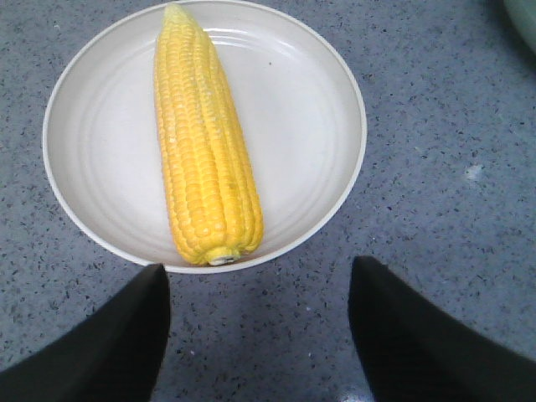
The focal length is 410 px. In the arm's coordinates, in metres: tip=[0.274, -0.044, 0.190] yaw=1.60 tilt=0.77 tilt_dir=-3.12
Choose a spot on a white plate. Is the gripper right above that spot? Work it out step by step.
White plate: pixel (298, 100)
Spot straight below the gripper: (252, 316)
Offset right in the picture ≈ 0.031 m
Offset up in the picture ≈ 0.142 m
Picture right, in the arm's axes = (cos(yaw), sin(yaw)) = (cos(1.60), sin(1.60)) = (-0.029, 1.000)
Picture up, in the arm's axes = (-sin(yaw), cos(yaw)) = (-1.000, -0.029)
Move = offset right · picture right + offset up · picture up = 0.031 · (-0.029, 1.000) + 0.142 · (-1.000, -0.029) = (-0.143, 0.027) m
New position = tip + move = (0.274, -0.044) + (-0.143, 0.027) = (0.131, -0.017) m
Length of the move = √((-0.143)² + 0.027²) = 0.146 m
Lined up (within 0.02 m)? 0.146 ≥ 0.02, so no
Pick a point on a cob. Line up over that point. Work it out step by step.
Cob: pixel (214, 213)
Spot straight below the gripper: (252, 316)
Offset right in the picture ≈ -0.019 m
Offset up in the picture ≈ 0.044 m
Picture right, in the arm's axes = (cos(yaw), sin(yaw)) = (cos(1.60), sin(1.60)) = (-0.029, 1.000)
Picture up, in the arm's axes = (-sin(yaw), cos(yaw)) = (-1.000, -0.029)
Move = offset right · picture right + offset up · picture up = -0.019 · (-0.029, 1.000) + 0.044 · (-1.000, -0.029) = (-0.043, -0.020) m
New position = tip + move = (0.274, -0.044) + (-0.043, -0.020) = (0.231, -0.064) m
Length of the move = √((-0.043)² + (-0.020)²) = 0.047 m
Lined up to begin with (within 0.02 m)? 0.047 ≥ 0.02, so no
